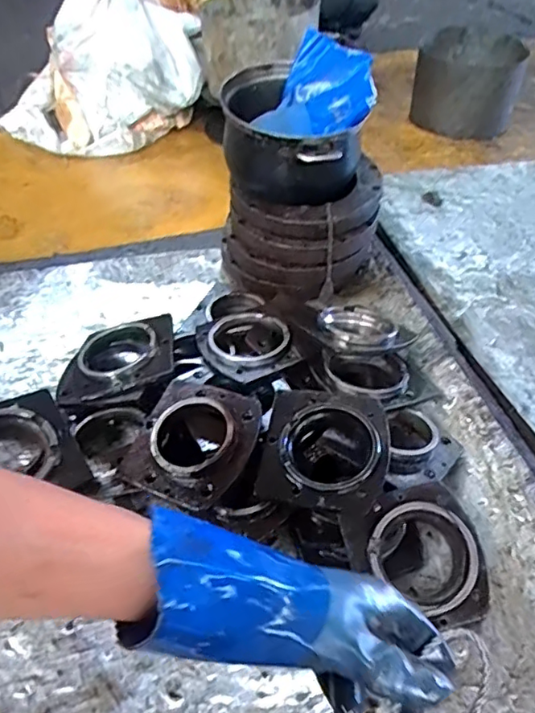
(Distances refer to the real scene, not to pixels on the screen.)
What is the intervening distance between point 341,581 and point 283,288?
649 millimetres

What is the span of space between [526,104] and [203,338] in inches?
48.52

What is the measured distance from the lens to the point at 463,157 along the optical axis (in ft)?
4.488

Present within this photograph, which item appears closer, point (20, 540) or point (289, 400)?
point (20, 540)

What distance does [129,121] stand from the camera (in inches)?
49.92

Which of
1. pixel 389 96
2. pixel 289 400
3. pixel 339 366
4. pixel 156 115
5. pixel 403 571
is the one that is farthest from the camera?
pixel 389 96

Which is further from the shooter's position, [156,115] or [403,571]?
[156,115]

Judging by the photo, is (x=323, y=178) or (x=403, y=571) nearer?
(x=403, y=571)

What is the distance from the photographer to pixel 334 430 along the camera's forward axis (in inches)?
28.49

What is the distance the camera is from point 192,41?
1.313m

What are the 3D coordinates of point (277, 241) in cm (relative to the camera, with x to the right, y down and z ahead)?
(1.5, -17.6, 89.2)

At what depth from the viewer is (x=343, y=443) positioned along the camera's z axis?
0.711 metres

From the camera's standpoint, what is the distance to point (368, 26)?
193.4 cm

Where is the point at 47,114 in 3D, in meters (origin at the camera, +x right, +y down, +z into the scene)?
(-0.465, -0.509, 1.243)

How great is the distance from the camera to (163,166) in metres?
1.273

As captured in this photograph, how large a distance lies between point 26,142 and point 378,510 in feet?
3.479

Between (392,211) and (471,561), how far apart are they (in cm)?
72.1

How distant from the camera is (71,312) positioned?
890 mm

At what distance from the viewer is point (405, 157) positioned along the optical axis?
1362 millimetres

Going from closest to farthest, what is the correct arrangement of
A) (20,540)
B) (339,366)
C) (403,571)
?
(20,540)
(403,571)
(339,366)

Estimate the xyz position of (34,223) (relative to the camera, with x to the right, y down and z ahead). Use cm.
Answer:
(-42.7, -24.1, 106.2)

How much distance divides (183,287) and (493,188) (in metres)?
0.691

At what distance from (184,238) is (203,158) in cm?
35.7
